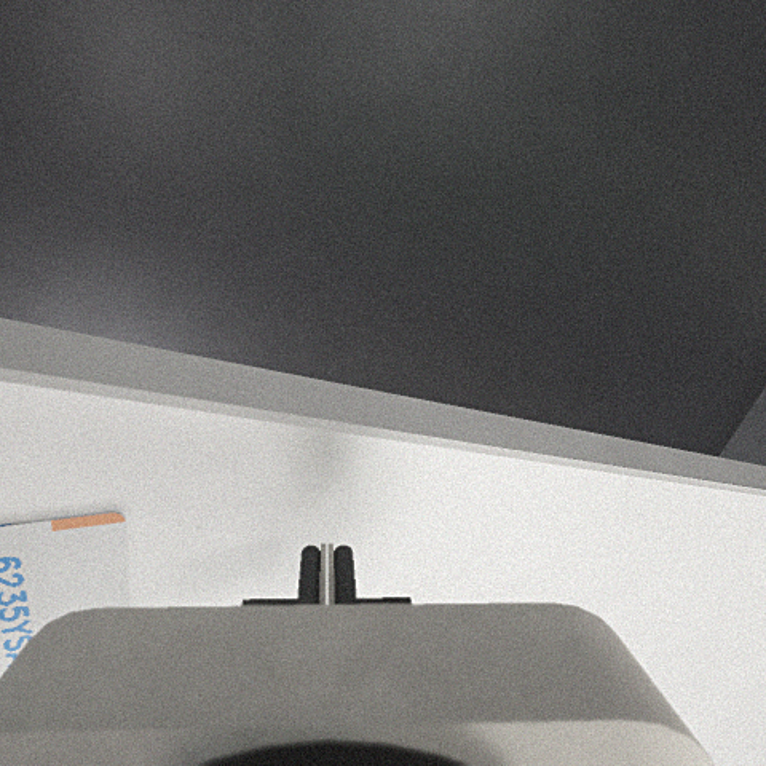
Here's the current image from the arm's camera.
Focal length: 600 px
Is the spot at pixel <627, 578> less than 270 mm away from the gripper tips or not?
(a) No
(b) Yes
b
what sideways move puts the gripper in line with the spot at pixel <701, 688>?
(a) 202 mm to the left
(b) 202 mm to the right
b
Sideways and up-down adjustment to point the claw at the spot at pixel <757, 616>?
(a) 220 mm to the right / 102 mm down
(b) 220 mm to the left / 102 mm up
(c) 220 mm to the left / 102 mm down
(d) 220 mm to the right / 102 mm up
a
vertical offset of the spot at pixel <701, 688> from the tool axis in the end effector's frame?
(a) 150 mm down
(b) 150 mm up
a
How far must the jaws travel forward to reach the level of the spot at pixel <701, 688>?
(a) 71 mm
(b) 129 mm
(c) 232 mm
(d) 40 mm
b
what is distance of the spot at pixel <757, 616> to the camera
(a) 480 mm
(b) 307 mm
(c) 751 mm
b
